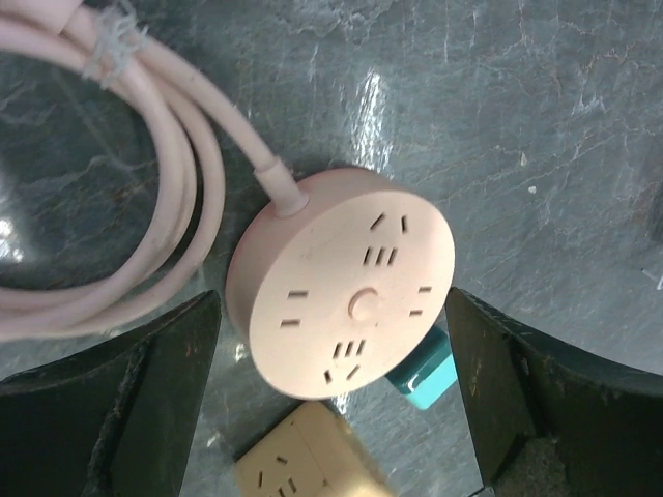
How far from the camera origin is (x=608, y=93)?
0.241 meters

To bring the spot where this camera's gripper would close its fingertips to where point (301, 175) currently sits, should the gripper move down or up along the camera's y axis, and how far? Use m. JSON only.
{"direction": "up", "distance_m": 0.048}

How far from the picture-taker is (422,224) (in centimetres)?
16.7

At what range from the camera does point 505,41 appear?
0.184 meters

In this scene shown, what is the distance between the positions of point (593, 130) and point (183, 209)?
24.8 cm

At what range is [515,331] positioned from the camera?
102 millimetres

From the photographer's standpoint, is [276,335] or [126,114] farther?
[276,335]

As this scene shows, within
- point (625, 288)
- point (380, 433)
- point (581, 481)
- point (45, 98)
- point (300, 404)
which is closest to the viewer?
point (581, 481)

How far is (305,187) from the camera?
15.2cm

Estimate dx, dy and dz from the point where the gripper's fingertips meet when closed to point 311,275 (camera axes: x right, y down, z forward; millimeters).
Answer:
(-8, -9, 0)

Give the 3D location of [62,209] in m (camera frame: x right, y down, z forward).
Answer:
(-0.086, -0.013, 0.125)

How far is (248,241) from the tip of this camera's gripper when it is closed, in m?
0.039

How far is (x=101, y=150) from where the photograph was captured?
0.405ft

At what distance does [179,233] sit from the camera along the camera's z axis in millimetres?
138

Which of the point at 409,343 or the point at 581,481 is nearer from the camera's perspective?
the point at 581,481

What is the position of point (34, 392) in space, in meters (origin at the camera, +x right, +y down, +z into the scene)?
(-0.046, 0.022, 0.062)

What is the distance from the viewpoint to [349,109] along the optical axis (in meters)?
0.160

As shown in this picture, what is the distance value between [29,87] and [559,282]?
339mm

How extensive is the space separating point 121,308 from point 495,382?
0.121 metres

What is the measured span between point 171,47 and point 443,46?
4.27 inches

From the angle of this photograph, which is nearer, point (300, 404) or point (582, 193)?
point (300, 404)

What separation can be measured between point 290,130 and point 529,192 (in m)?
0.163

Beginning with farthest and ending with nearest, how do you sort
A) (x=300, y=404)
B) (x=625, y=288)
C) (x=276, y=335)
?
(x=625, y=288)
(x=300, y=404)
(x=276, y=335)

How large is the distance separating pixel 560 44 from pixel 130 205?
0.699ft

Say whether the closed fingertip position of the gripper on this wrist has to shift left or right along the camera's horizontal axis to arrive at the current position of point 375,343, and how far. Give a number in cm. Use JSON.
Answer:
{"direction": "right", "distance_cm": 1.9}

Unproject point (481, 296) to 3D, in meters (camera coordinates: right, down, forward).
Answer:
(0.095, 0.031, 0.269)

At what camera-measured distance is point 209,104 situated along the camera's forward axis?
0.119 meters
